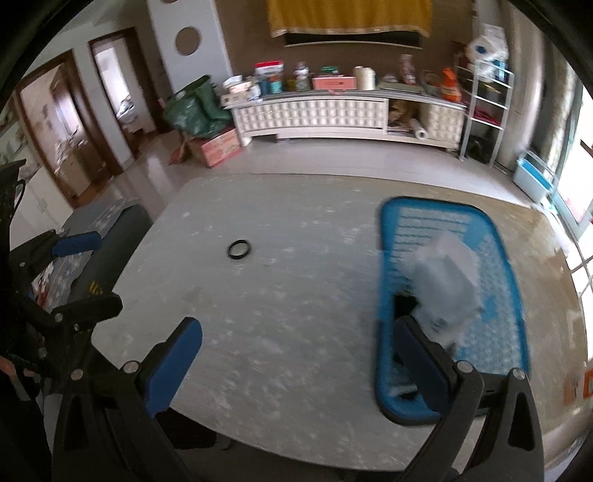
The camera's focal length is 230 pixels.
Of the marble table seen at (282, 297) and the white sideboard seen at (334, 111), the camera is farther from the white sideboard.
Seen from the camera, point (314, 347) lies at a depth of twenty-nine centimetres.
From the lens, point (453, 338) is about seventeen centimetres away.
